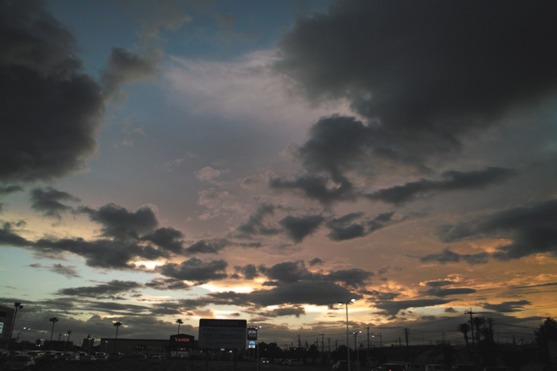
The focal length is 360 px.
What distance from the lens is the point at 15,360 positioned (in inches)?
1490

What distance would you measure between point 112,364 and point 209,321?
180 ft

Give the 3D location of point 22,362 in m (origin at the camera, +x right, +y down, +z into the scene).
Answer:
(-27.26, 18.84, 38.00)

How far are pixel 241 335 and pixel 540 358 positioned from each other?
79.9m

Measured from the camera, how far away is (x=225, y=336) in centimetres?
3250

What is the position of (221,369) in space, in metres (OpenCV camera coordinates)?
(-11.53, 37.33, 72.44)

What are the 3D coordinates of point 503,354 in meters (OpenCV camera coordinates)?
(43.36, 32.67, 68.88)

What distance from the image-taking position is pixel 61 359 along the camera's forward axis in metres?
79.9

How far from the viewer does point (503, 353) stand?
6862 centimetres

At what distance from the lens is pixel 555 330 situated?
227 ft

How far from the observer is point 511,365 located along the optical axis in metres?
64.9

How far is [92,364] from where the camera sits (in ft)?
228

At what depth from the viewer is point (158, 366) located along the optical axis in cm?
7162

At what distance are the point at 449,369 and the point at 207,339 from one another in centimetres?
3824

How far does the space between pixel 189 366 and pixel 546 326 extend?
247ft

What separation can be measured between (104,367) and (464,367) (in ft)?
186
